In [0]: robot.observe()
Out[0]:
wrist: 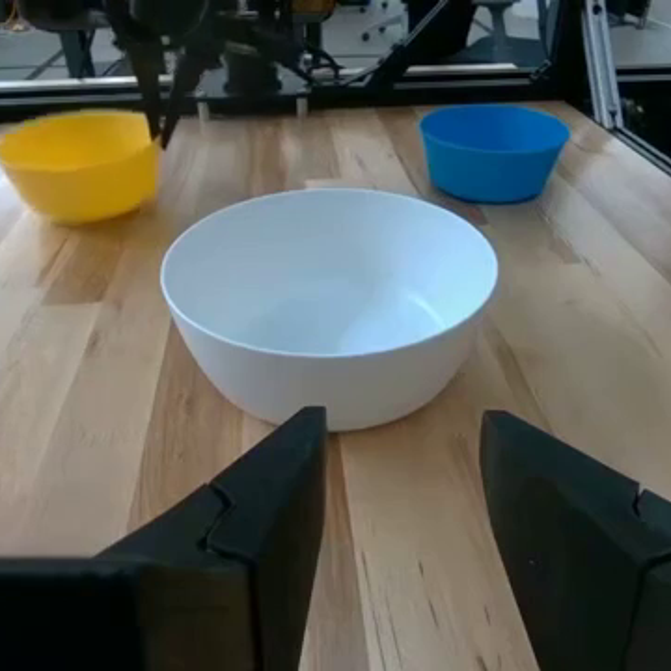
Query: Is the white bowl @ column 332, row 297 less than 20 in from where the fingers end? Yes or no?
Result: Yes
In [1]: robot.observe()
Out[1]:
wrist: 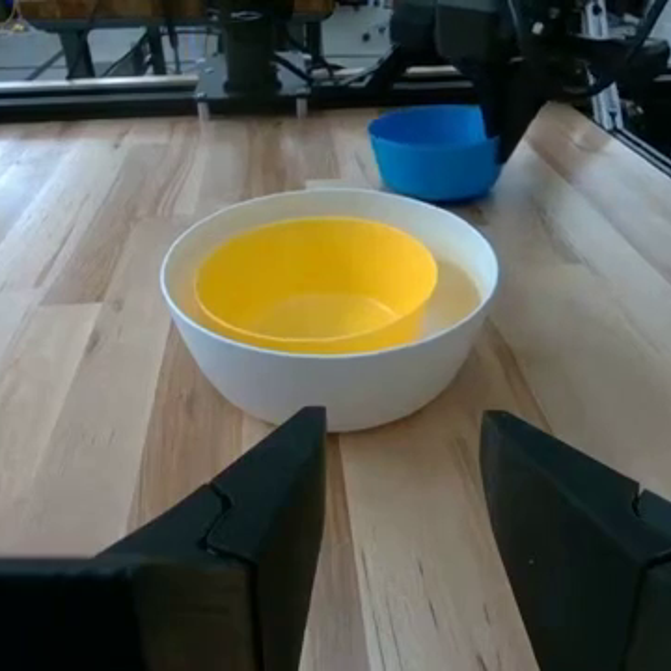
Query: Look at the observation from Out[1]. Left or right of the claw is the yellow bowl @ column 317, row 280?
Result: left
